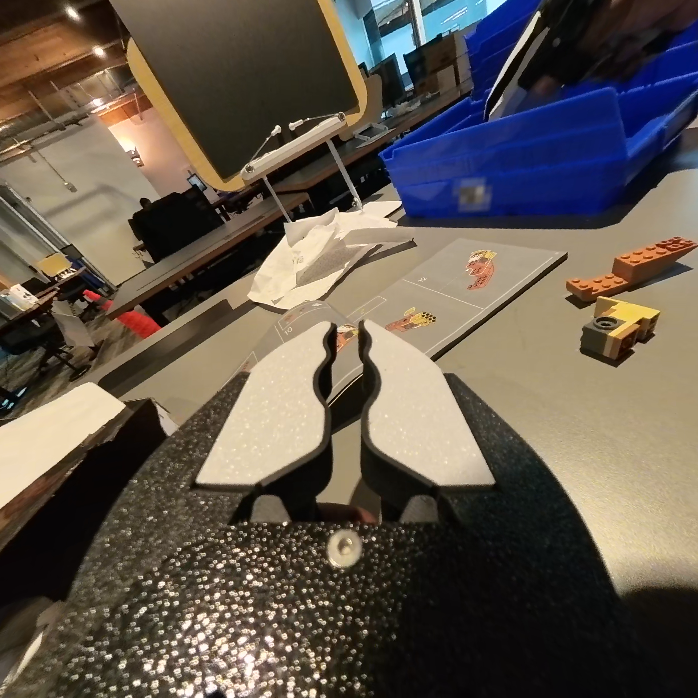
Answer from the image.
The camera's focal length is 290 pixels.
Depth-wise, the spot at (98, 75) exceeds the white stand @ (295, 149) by 428.6 cm.
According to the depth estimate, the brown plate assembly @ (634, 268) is 19.9 cm from the camera.
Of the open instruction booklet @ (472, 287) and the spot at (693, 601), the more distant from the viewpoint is the open instruction booklet @ (472, 287).
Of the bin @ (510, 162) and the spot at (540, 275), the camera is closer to the spot at (540, 275).
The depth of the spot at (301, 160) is 224.7 cm.
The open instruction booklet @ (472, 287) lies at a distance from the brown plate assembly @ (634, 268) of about 10.9 cm.
